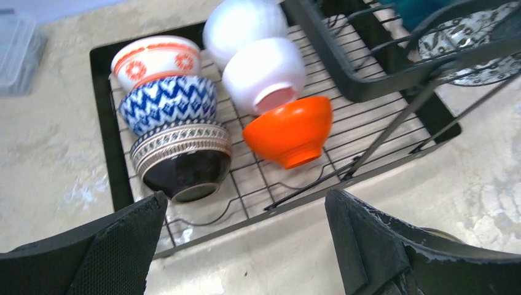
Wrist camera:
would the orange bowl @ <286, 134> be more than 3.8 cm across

Yes

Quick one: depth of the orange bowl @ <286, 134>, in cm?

~27.2 cm

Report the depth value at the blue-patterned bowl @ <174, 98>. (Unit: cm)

~27.2 cm

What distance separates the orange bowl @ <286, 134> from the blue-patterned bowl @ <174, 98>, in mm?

~121 mm

